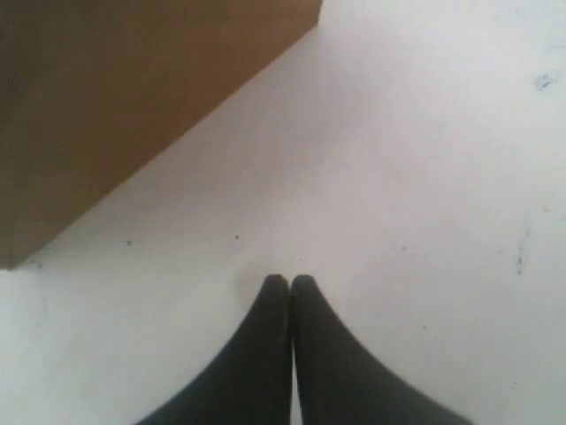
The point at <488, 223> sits 16.2cm from the camera.
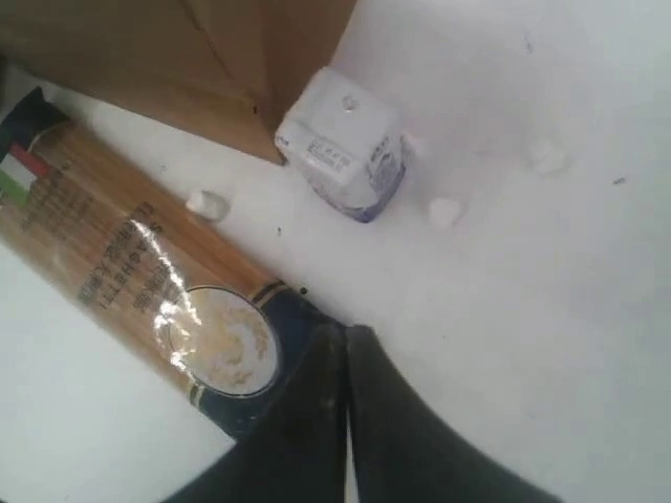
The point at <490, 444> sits 29.4cm from the camera.
